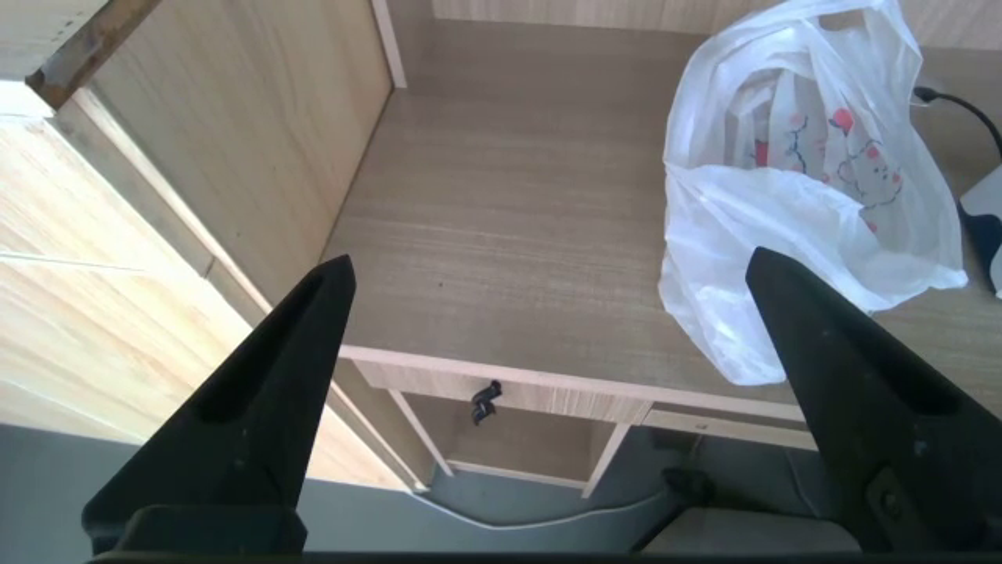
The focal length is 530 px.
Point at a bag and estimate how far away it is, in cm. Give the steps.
Location: (805, 179)
Edges: (665, 218), (930, 157)
Span in pixels = √((930 - 665)² + (218 - 157)²) = 272 px
Real span ≈ 20.1 cm
Distance from the camera = focal length × real span / span in pixels = 530 × 20.1 / 272 = 39.2 cm
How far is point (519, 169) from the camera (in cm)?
51.4
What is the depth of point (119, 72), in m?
0.247
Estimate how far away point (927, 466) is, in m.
0.074
